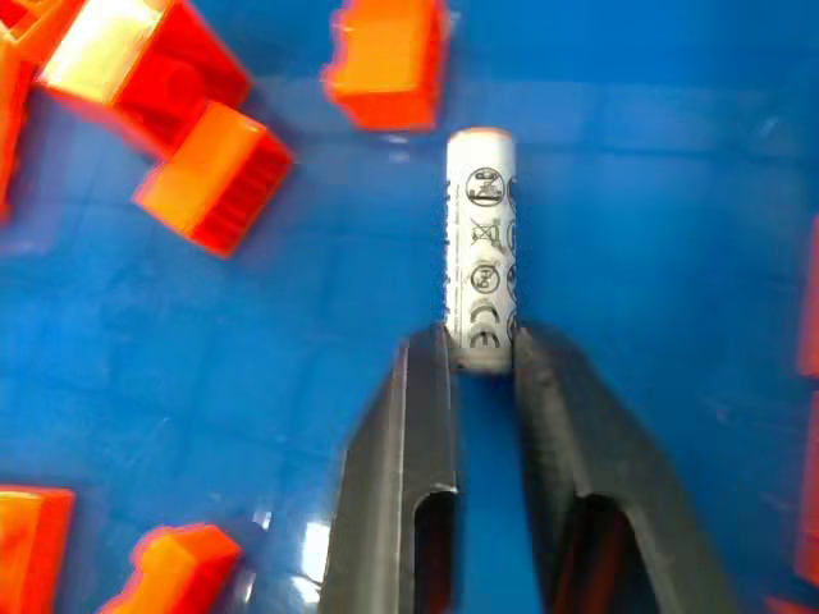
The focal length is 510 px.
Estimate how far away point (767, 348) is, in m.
0.099
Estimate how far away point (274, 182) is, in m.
0.134
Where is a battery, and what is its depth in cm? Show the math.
Location: (481, 250)
Edge pixels: (479, 128), (479, 371)
Size in the image = 371 - 128 = 243 px
Physical size ≈ 4.8 cm
Depth = focal length * physical size / size in the image = 510 * 4.8 / 243 = 10.1 cm
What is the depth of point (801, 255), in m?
0.101
